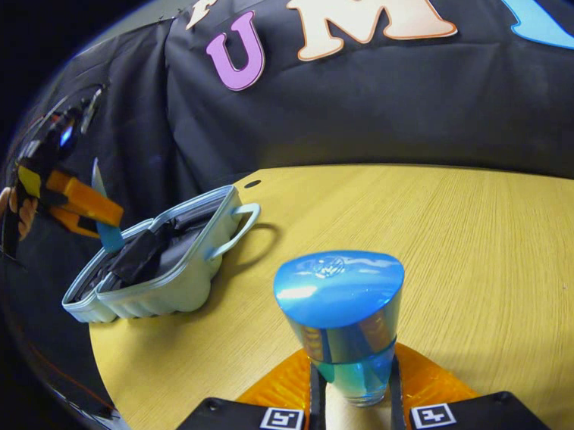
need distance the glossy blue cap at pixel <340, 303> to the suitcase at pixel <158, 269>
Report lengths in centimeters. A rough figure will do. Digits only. 49
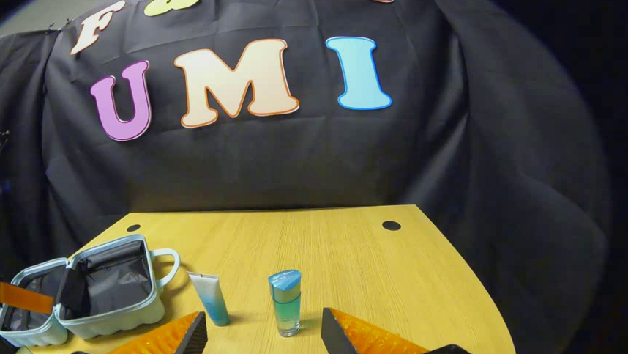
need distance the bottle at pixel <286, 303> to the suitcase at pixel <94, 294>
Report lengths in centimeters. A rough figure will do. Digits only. 46
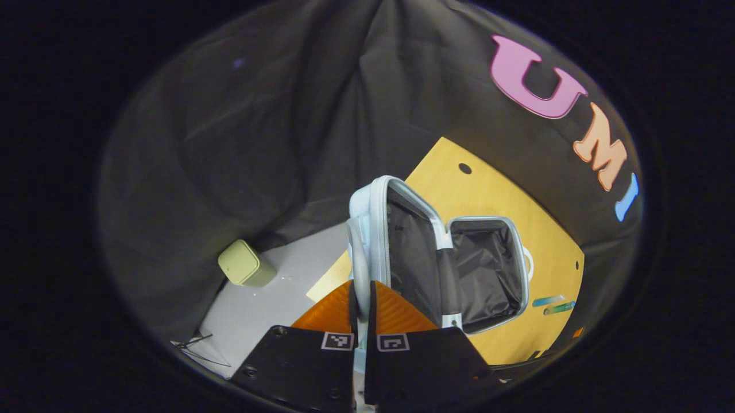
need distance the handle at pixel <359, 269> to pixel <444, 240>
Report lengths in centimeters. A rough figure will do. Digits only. 24
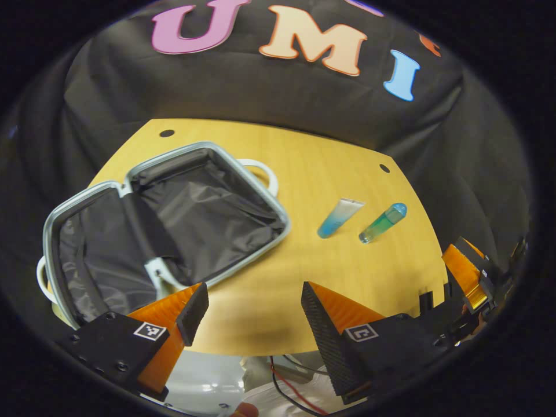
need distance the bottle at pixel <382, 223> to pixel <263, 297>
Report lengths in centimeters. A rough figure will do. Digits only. 29
